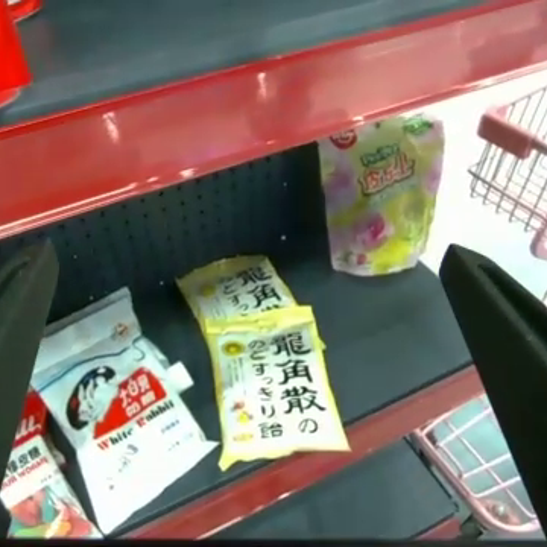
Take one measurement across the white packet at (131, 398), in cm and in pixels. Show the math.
Actual size ≈ 12.0 cm
Edges: (66, 436), (168, 378)
Size in the image = √((168 − 66)² + (436 − 378)²) = 117 px
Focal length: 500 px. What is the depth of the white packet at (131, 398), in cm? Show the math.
Distance = focal length × actual size / size in the image = 500 × 12.0 / 117 = 51.3 cm
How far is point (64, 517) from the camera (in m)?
0.47
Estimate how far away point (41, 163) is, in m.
0.20
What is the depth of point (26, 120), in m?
0.20
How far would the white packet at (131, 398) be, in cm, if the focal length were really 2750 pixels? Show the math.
Distance = focal length × actual size / size in the image = 2750 × 12.0 / 117 = 282.1 cm
